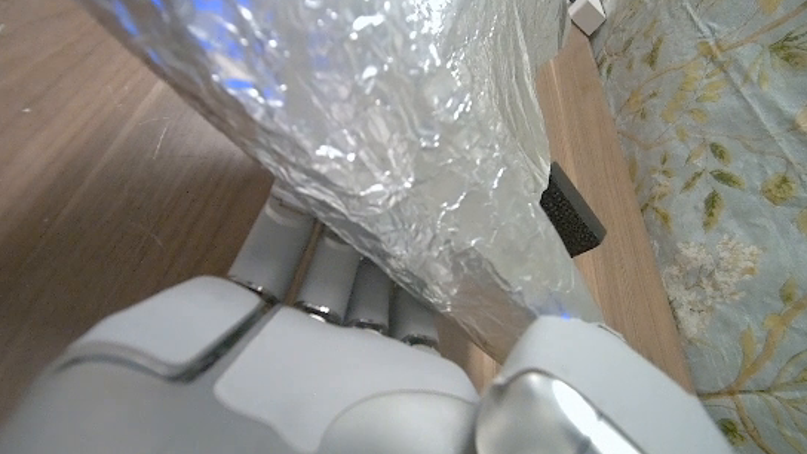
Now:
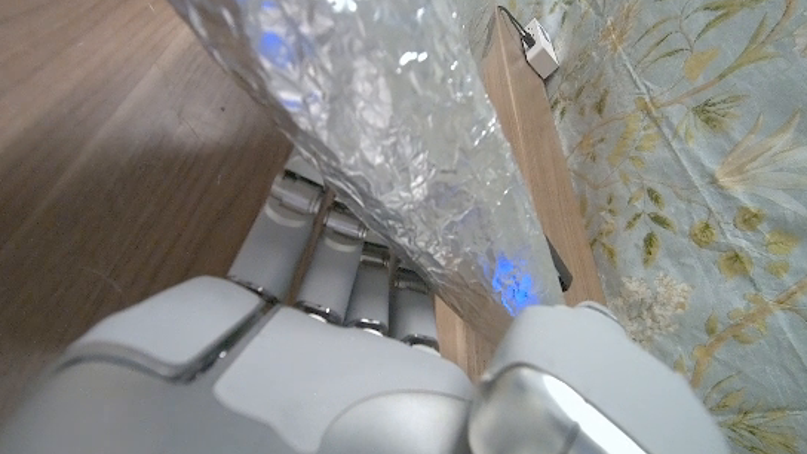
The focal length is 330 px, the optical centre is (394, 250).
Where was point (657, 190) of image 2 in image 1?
[722, 144]
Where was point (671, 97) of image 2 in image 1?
[741, 36]
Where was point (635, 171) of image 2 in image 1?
[695, 125]
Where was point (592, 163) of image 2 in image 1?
[643, 122]
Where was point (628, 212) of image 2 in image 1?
[686, 172]
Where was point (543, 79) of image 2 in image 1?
[588, 35]
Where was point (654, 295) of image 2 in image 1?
[717, 261]
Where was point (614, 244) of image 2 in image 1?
[669, 207]
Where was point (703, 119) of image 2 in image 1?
[783, 57]
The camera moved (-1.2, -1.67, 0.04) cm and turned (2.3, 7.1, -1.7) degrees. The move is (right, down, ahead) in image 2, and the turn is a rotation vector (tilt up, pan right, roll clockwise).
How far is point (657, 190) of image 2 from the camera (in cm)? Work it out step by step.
Same point in image 1: (722, 144)
Lens distortion: small, but non-square pixels can throw off triangulation
Depth: about 49.8 cm
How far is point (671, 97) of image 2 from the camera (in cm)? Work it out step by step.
Same point in image 1: (741, 36)
Lens distortion: small, but non-square pixels can throw off triangulation
Depth: about 50.9 cm
